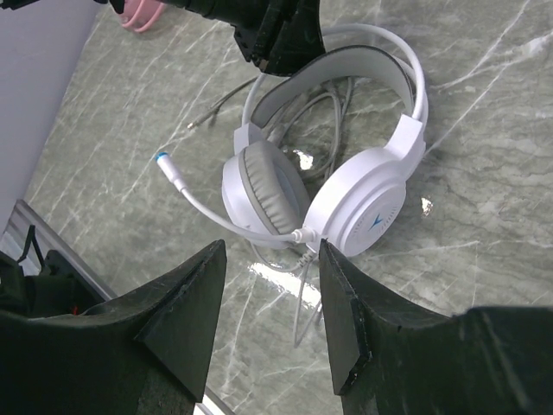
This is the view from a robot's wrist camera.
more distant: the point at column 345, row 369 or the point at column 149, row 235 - The point at column 149, row 235
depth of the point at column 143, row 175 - 51 centimeters
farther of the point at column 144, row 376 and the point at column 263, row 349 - The point at column 263, row 349
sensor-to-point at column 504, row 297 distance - 26 centimeters
